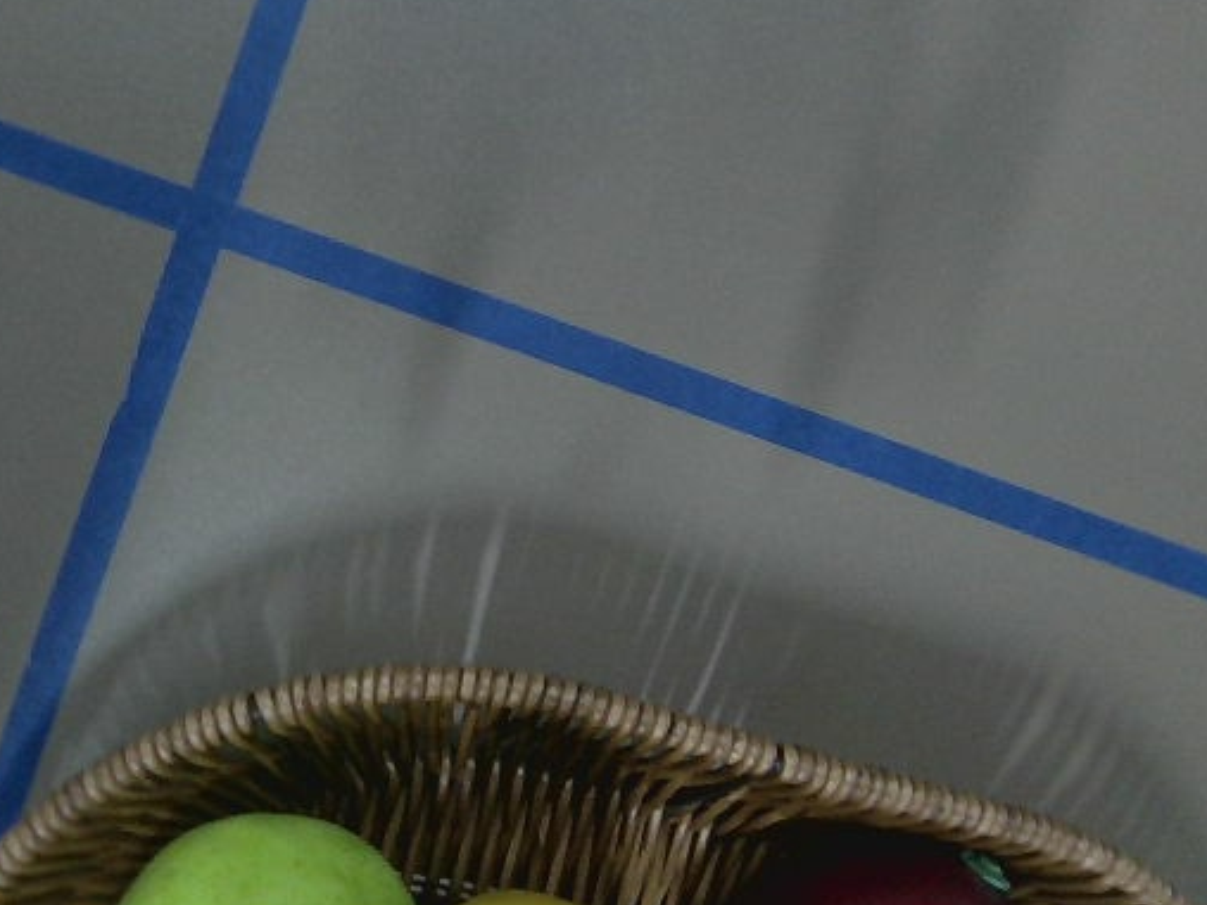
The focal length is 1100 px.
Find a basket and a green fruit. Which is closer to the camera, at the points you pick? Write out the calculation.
Basket: pixel (618, 804), depth ≈ 24.8 cm
Green fruit: pixel (245, 872), depth ≈ 21.0 cm
Comparison: 21.0 < 24.8
Closer: green fruit
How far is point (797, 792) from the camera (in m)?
0.217
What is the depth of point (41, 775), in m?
0.252
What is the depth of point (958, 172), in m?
0.245
